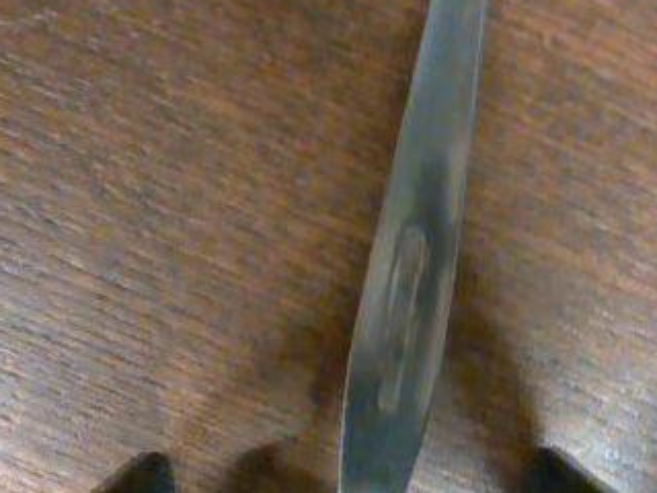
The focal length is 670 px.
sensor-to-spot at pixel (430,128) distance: 0.09 m
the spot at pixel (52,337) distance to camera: 0.10 m
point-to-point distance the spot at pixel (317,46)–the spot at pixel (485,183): 0.03 m
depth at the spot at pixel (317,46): 0.09 m
